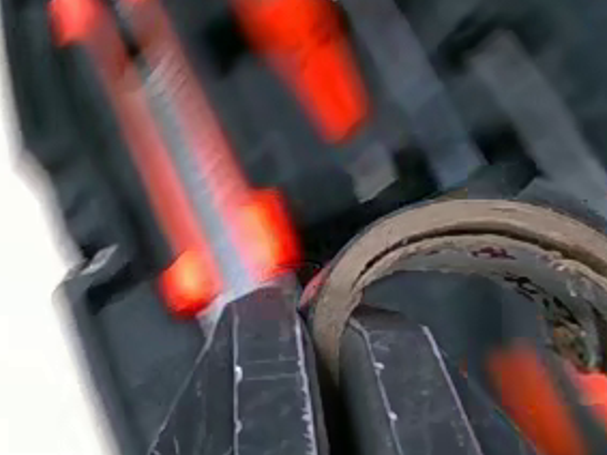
Measured from the camera, the farther of pixel (406, 340) and pixel (277, 76) is pixel (277, 76).
The depth of pixel (52, 398) is 0.196m.
The distance between the lens and pixel (164, 194) is 0.206m.
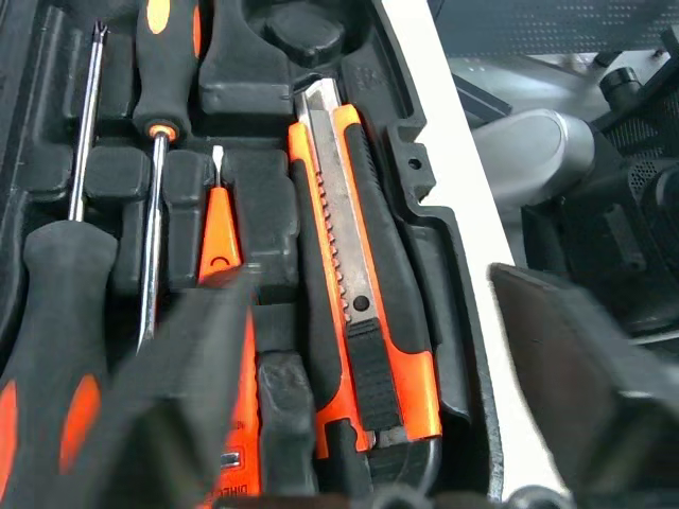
Measured from the camera, the farther of pixel (247, 27) and the utility knife at (366, 306) is pixel (247, 27).
The depth of pixel (49, 462) is 0.093m.
The distance between the lens and pixel (467, 371) is 0.125m.
